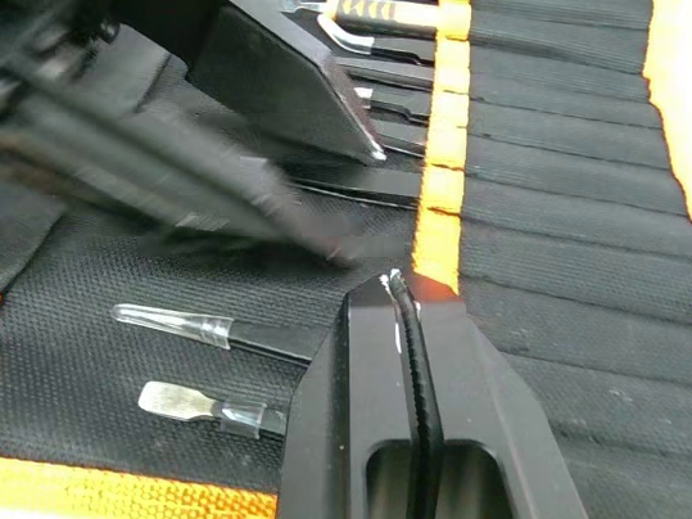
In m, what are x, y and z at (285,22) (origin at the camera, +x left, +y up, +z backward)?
(0.015, 0.058, -0.121)

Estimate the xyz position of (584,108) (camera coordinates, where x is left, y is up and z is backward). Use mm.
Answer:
(-74, 47, -154)

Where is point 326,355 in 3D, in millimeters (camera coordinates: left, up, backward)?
(3, -14, -74)

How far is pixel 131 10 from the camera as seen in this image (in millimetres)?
116

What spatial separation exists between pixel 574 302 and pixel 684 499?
0.139 ft

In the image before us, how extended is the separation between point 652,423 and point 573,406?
0.02 metres

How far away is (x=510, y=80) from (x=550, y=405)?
10.8 cm

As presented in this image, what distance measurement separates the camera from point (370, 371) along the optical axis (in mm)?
66

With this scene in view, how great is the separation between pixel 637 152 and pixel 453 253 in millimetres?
68

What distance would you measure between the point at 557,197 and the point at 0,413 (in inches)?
5.37

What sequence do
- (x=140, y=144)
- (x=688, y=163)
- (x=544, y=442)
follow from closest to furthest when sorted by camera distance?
(x=544, y=442), (x=140, y=144), (x=688, y=163)

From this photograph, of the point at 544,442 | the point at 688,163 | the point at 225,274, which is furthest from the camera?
the point at 688,163

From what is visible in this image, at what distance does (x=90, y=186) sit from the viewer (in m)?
0.09

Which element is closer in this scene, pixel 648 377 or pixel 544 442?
pixel 544 442

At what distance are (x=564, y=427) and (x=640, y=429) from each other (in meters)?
0.01

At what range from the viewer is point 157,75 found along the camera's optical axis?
0.14 m

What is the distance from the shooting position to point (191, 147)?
0.09 metres

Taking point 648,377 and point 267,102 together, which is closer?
point 648,377

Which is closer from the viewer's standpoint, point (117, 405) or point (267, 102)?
point (117, 405)

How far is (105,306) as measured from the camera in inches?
4.34

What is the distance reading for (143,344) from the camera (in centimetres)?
10.6

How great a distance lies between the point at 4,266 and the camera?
4.46 inches

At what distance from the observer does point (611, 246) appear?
0.12m
